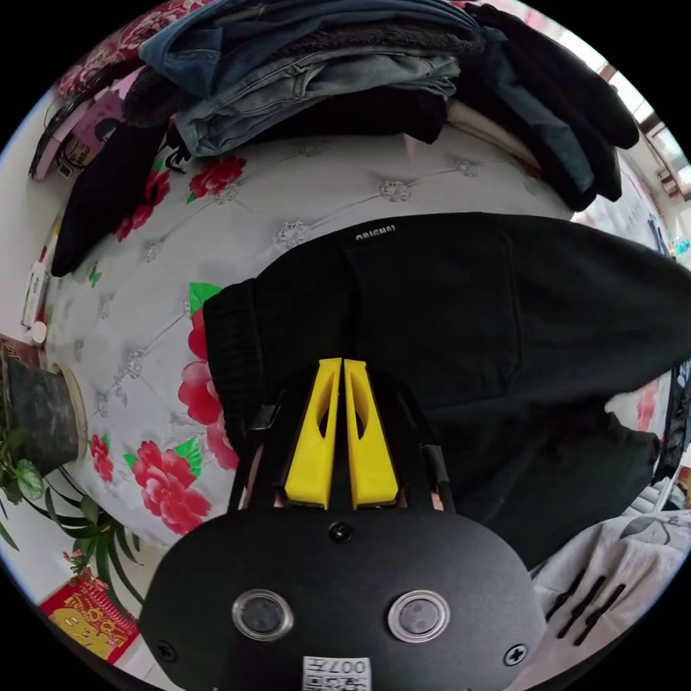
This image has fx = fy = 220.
Let me know whether the spot at pixel (172, 422) is farther from the camera than 400 millimetres.

No.

Let me know whether the spot at pixel (178, 430) is farther from the camera than 110 millimetres.

Yes.

Let me know whether the spot at pixel (313, 231) is farther from the camera than 70 millimetres.

Yes.

Let me know whether the spot at pixel (219, 439) is farther from the camera than 290 millimetres.

No.

